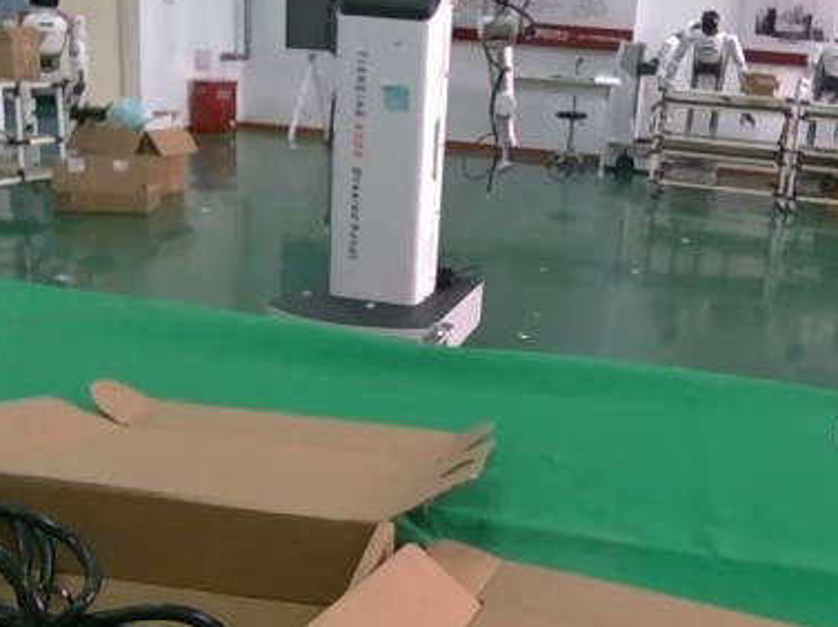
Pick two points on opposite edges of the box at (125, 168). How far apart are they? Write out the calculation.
True size ≈ 70.9 cm
Edges: (54, 168), (185, 168)
Size in pixels = 185 - 54 = 131 px
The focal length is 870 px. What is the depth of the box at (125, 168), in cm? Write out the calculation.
Depth = focal length × true size / size in pixels = 870 × 70.9 / 131 = 470.9 cm
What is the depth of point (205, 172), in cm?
583.9
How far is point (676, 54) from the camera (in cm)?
612.1
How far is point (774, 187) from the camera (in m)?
6.118
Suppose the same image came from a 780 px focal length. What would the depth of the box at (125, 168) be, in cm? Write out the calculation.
Depth = focal length × true size / size in pixels = 780 × 70.9 / 131 = 422.2 cm
